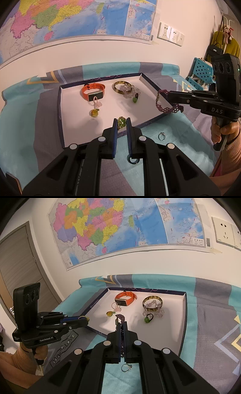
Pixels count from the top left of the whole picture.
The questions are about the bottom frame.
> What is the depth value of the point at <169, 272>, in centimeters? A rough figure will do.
The camera is 29 cm from the point at <169, 272>.
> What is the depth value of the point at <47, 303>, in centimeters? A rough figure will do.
The camera is 110 cm from the point at <47, 303>.
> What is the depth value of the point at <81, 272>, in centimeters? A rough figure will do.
The camera is 58 cm from the point at <81, 272>.
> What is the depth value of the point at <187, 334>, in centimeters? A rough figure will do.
The camera is 16 cm from the point at <187, 334>.
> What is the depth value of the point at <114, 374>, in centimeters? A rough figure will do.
The camera is 15 cm from the point at <114, 374>.
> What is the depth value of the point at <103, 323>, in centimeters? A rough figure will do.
The camera is 27 cm from the point at <103, 323>.
